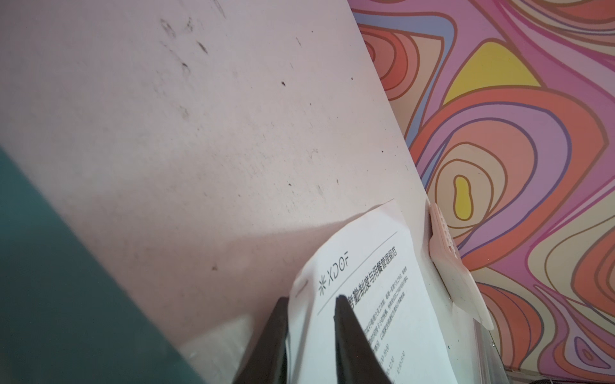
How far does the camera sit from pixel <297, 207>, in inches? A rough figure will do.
5 inches
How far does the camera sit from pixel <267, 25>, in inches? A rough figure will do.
6 inches
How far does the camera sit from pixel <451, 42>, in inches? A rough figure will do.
13 inches
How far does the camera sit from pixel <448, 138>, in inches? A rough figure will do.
15 inches
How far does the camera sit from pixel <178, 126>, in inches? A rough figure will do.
3 inches
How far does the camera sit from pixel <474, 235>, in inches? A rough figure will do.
17 inches
